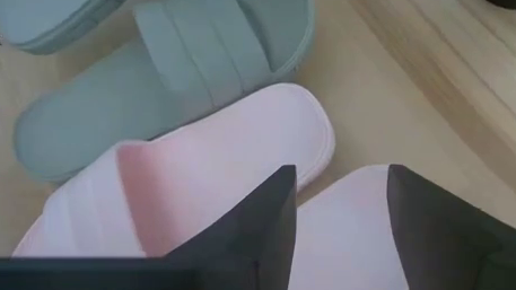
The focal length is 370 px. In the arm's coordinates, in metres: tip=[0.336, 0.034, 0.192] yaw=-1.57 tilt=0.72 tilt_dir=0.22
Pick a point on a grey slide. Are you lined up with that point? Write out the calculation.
Grey slide: at (222, 44)
Where the gripper would land if it went straight down: (367, 211)
Gap right in the image ≈ -0.098 m
Gap up in the image ≈ 0.116 m
Image right, in the arm's axes = (cos(yaw), sin(yaw)) = (cos(-1.57), sin(-1.57)) = (0.001, -1.000)
Image up, in the arm's axes = (-sin(yaw), cos(yaw)) = (1.000, 0.001)
Move = gap right * image right + gap up * image up = -0.098 * (0.001, -1.000) + 0.116 * (1.000, 0.001) = (0.116, 0.098) m
Target = tip + move = (0.336, 0.034) + (0.116, 0.098) = (0.452, 0.132) m
Length of the move = sqrt(0.116^2 + 0.098^2) = 0.152 m
Lined up (within 0.02 m)? 0.152 >= 0.02, so no
